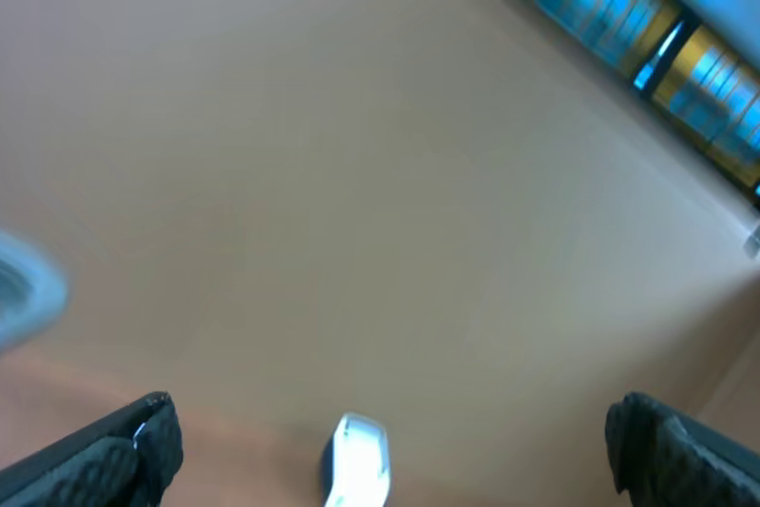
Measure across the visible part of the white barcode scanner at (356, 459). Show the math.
Actual size ~ 10.7 cm
Opposite edges: (322, 459), (389, 459)
Size in the image = 389 - 322 = 67 px
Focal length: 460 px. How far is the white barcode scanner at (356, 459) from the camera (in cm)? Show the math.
Distance = focal length * actual size / size in the image = 460 * 10.7 / 67 = 73.5 cm
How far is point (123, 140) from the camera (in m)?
0.60
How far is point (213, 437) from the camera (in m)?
0.70
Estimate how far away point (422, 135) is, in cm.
69.5
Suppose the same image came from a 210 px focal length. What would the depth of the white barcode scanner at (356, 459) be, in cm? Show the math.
Distance = focal length * actual size / size in the image = 210 * 10.7 / 67 = 33.5 cm
